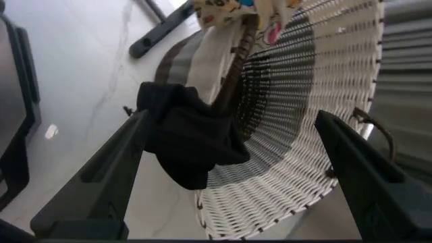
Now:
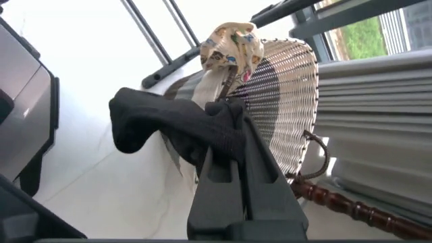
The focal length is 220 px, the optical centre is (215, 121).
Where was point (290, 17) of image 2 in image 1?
out of view
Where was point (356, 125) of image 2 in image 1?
[411, 87]
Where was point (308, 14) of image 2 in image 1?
out of view
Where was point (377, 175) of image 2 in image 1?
[429, 146]
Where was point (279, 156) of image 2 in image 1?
[315, 142]
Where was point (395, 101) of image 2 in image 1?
out of view
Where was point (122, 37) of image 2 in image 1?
out of view
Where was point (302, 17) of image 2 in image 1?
out of view
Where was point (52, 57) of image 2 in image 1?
out of view
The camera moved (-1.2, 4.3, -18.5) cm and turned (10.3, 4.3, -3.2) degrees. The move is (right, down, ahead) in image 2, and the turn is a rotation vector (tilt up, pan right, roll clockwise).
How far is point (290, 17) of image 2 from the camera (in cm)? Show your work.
In image 1: out of view, so can't triangulate
Estimated depth ≈ 114.7 cm
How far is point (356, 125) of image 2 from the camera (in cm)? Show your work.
In image 1: (411, 87)
Lens distortion: too large to triangulate
Estimated depth ≈ 104.7 cm
